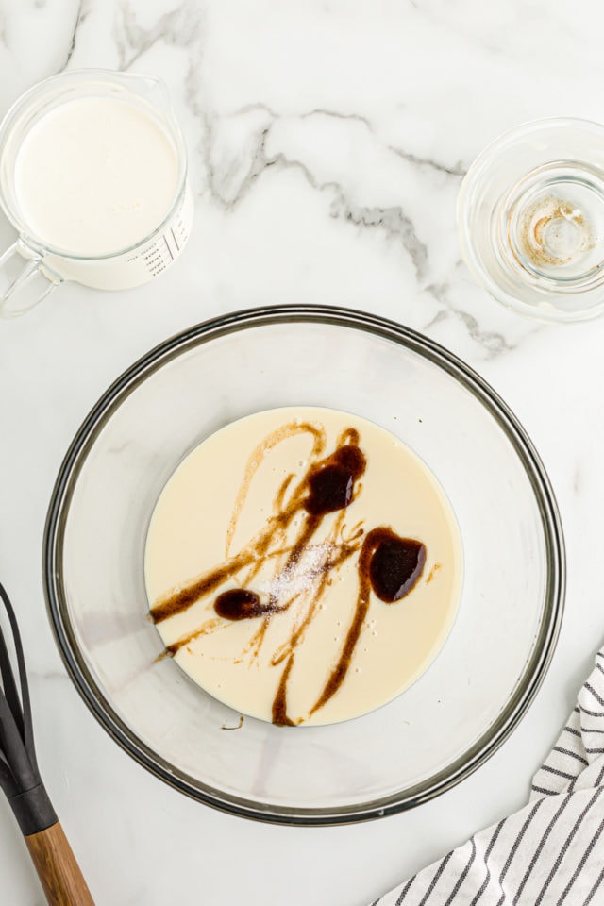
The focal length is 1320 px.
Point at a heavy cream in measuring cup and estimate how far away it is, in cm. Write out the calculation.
Pixel: (95, 176)
Opposite edges: (22, 212), (169, 139)
Apparent span = sqrt((169 - 22)**2 + (212 - 139)**2) = 164 px
Real span ~ 7.6 cm
Depth = focal length * real span / apparent span = 1320 * 7.6 / 164 = 61.2 cm
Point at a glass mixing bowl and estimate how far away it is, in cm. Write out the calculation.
Pixel: (475, 494)
Opposite edges: (109, 393), (501, 740)
Apparent span = sqrt((501 - 109)**2 + (740 - 393)**2) = 524 px
Real span ~ 25.9 cm
Depth = focal length * real span / apparent span = 1320 * 25.9 / 524 = 65.2 cm
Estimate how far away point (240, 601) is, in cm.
64.7
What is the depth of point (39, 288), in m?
0.649
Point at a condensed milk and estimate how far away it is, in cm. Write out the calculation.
Pixel: (304, 565)
Opposite edges: (188, 455), (417, 676)
Apparent span = sqrt((417 - 188)**2 + (676 - 455)**2) = 318 px
Real span ~ 15.6 cm
Depth = focal length * real span / apparent span = 1320 * 15.6 / 318 = 64.8 cm
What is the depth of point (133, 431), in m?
0.656
